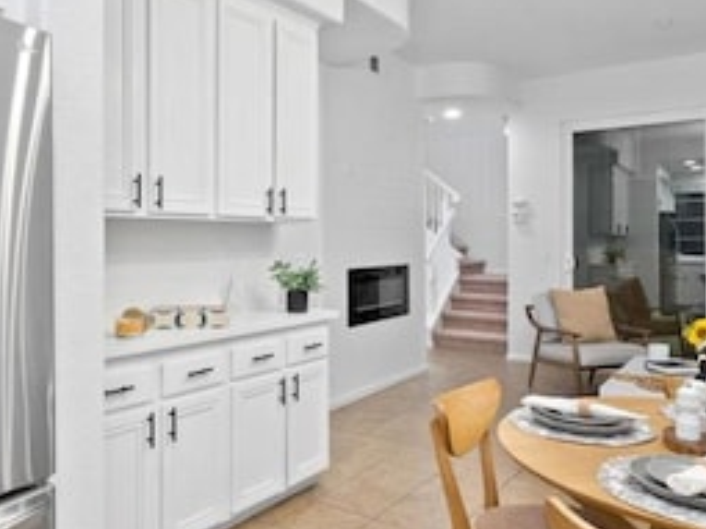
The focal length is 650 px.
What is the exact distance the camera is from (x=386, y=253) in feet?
19.0

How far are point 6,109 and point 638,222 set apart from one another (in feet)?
21.3

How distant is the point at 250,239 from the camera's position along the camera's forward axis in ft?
12.0

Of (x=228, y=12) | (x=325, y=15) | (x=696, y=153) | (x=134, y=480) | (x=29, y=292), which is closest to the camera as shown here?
(x=29, y=292)

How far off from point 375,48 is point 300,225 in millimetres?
1485

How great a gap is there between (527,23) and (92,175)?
442 cm

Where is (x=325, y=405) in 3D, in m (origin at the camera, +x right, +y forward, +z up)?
(-0.19, 3.46, -0.74)

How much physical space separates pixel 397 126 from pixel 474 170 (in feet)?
16.0

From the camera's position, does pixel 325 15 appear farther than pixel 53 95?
Yes

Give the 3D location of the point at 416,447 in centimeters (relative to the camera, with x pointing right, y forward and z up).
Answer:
(35, 428, -116)

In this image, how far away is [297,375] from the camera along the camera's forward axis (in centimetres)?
325

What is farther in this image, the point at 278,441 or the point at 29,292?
the point at 278,441

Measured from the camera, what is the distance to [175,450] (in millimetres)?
2559

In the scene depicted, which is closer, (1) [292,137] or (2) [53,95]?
(2) [53,95]

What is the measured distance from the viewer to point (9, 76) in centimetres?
136

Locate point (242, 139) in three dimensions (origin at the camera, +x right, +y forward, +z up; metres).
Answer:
(-0.57, 3.08, 0.61)

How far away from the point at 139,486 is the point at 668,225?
5.80 m

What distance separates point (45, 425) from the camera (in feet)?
4.94

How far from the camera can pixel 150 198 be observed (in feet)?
8.61

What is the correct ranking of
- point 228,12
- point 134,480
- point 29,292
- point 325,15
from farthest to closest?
point 325,15
point 228,12
point 134,480
point 29,292

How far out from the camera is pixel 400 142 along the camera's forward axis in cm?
599

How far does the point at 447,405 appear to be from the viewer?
2128 millimetres

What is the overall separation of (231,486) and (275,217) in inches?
51.6
